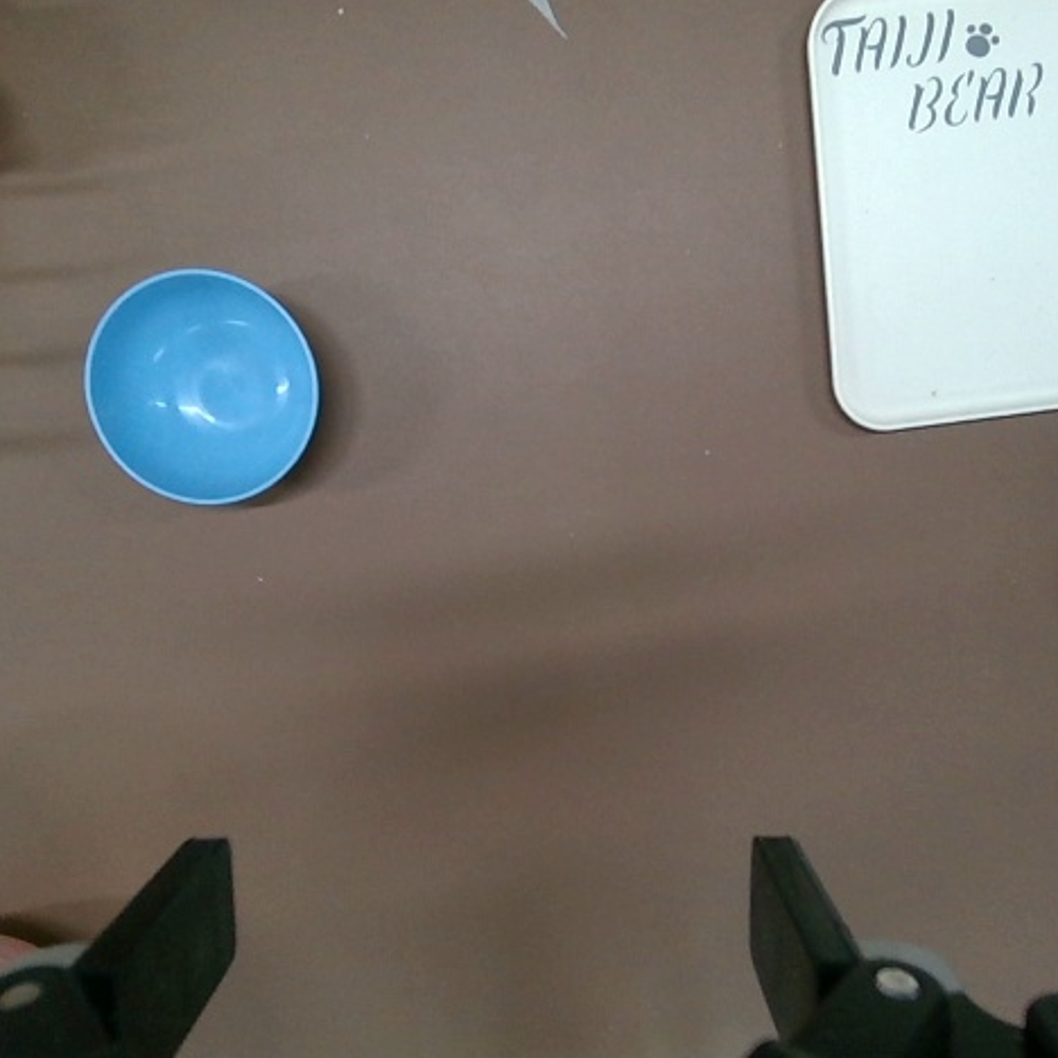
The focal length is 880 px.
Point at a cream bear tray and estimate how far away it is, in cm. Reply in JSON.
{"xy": [1043, 141], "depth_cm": 53.0}
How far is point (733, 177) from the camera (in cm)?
53.5
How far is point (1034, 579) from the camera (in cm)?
57.6
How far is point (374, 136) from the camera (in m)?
0.529
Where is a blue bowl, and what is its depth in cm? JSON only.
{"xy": [204, 392], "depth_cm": 54.1}
